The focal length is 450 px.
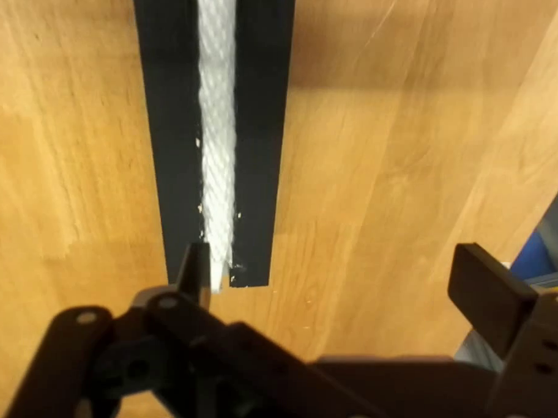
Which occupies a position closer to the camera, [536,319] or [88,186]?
[536,319]

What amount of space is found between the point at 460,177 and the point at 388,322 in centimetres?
17.7

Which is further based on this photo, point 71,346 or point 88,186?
point 88,186

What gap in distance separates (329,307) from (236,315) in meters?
0.088

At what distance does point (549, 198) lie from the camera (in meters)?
0.364

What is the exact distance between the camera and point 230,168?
0.797 ft

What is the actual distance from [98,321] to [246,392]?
0.138 feet

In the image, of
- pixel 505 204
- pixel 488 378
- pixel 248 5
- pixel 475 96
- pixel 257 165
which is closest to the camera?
pixel 488 378

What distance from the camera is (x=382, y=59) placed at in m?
0.274

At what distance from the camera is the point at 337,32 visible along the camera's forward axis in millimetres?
260

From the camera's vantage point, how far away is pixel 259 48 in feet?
0.666

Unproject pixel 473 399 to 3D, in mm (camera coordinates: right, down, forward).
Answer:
(37, 36, 87)

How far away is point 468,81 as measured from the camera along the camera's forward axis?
0.955 feet

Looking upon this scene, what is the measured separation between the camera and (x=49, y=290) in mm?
368

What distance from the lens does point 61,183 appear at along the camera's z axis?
30.1cm

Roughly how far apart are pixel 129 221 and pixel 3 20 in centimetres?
15.3

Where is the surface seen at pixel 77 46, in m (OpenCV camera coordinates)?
(-0.113, -0.091, 0.245)

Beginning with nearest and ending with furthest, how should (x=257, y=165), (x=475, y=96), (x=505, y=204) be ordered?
(x=257, y=165) < (x=475, y=96) < (x=505, y=204)

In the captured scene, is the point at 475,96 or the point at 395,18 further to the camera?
the point at 475,96

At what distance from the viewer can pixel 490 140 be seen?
322mm

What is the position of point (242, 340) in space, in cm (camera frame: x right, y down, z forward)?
(-0.8, 2.7, 9.2)

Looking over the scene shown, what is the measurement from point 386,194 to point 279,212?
81 millimetres

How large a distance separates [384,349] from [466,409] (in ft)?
1.375
